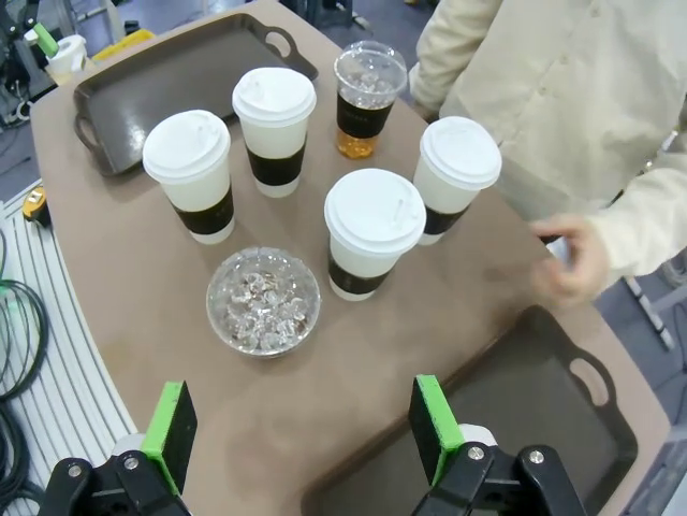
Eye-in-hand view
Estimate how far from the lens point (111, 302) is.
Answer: 0.431 m
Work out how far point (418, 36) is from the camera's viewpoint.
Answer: 2.193 m
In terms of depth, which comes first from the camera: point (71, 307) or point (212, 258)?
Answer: Point (212, 258)
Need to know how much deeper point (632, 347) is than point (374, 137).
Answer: 0.945 m
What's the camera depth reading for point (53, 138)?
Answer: 0.526 m
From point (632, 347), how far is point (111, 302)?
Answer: 1.997 m
